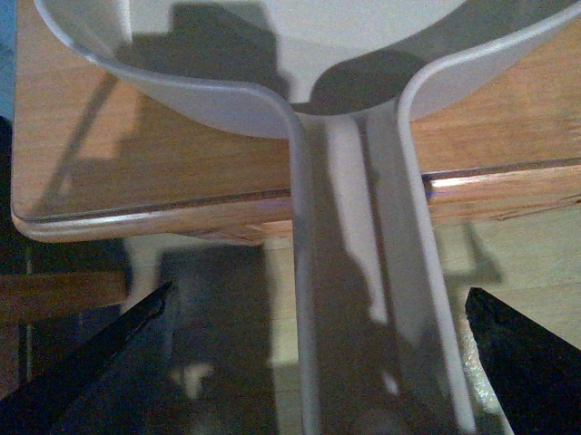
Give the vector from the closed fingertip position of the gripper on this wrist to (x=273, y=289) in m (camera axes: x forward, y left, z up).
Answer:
(0.537, 0.038, -0.097)

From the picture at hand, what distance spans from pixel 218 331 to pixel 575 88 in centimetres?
60.4

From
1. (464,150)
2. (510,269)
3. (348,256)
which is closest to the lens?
(348,256)

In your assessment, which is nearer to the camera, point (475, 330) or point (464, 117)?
point (475, 330)

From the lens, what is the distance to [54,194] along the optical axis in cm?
16.6

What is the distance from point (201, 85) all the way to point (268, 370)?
0.604 m

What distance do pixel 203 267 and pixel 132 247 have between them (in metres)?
0.146

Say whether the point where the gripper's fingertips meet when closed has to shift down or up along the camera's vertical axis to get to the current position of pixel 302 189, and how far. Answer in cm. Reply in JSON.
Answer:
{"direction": "up", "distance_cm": 2.9}

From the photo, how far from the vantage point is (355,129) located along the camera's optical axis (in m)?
0.105

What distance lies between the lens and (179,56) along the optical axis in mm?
168

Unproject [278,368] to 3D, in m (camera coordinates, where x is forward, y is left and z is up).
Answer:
(0.624, 0.020, -0.252)

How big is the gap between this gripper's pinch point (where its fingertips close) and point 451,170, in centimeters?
8.9

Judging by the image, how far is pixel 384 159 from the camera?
0.308ft

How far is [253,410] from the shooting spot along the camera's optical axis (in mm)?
620

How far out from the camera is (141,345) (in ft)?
0.256

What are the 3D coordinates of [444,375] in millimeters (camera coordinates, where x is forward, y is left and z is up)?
(66, -28, -28)

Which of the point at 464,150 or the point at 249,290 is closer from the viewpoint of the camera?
the point at 464,150

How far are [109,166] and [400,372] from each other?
0.148 meters

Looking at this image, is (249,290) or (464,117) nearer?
(464,117)

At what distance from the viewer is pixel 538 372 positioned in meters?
0.076

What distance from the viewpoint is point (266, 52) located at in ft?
0.540

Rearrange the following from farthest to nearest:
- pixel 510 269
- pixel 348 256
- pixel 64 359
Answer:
pixel 510 269
pixel 348 256
pixel 64 359

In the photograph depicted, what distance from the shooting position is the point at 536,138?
15.0 centimetres

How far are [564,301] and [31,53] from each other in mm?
735

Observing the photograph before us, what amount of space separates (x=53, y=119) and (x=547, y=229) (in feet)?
2.282

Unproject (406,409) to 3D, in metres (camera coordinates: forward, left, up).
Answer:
(0.077, -0.025, -0.040)

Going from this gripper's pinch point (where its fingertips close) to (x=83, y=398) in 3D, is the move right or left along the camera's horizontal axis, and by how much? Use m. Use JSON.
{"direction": "left", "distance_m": 0.045}
